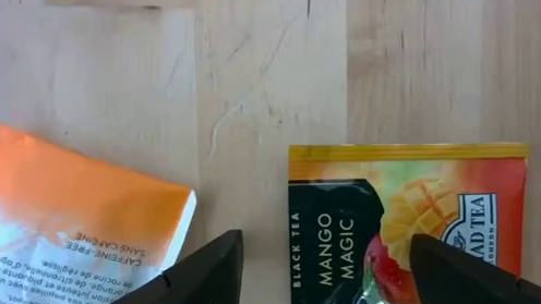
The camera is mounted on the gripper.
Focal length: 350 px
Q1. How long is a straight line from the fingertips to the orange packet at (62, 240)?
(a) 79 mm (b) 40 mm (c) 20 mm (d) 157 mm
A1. a

